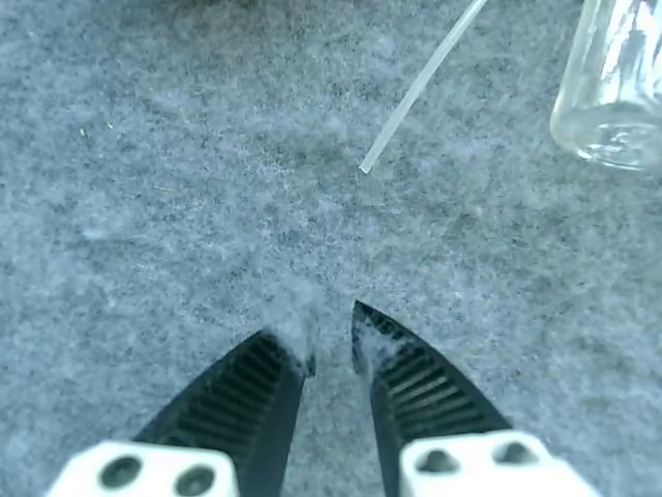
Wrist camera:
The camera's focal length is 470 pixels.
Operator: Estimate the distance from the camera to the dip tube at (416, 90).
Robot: approximately 0.134 meters
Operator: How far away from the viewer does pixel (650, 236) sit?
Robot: approximately 0.129 meters
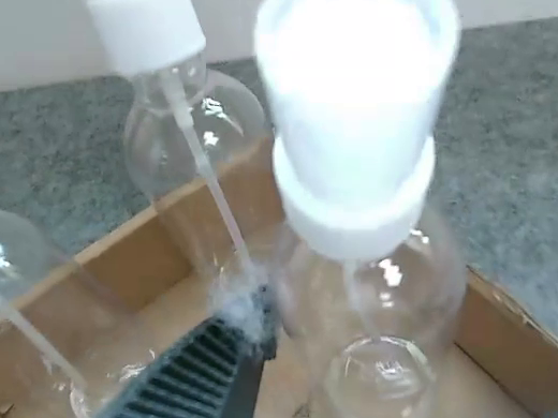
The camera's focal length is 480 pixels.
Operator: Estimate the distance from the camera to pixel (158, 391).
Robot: approximately 0.089 meters
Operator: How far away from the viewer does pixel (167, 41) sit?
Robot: approximately 0.106 meters
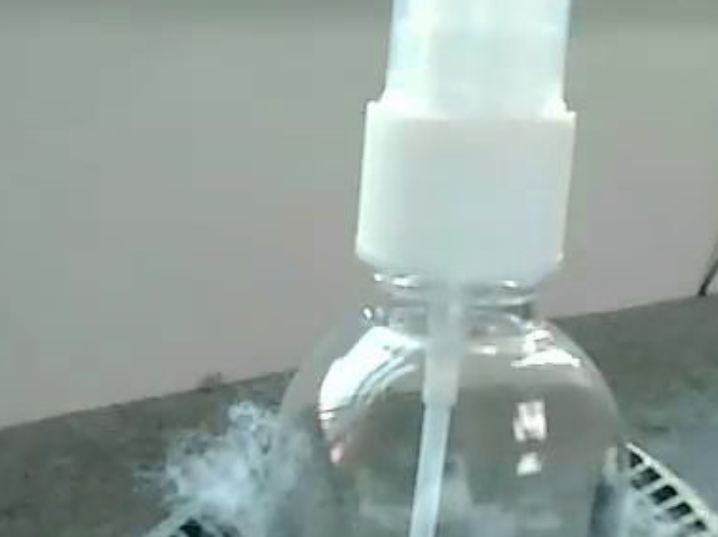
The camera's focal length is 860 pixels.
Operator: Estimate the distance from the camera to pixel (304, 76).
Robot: approximately 0.424 meters
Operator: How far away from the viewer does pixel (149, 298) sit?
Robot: approximately 0.431 meters
